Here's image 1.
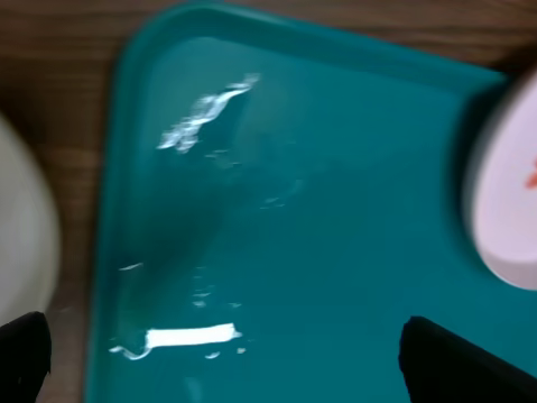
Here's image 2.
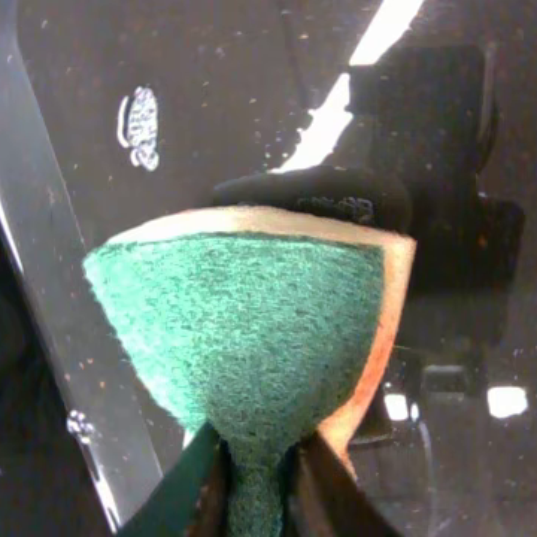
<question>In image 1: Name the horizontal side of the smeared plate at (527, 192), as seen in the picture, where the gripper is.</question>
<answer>left</answer>
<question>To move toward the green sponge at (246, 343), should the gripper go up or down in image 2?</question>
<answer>up</answer>
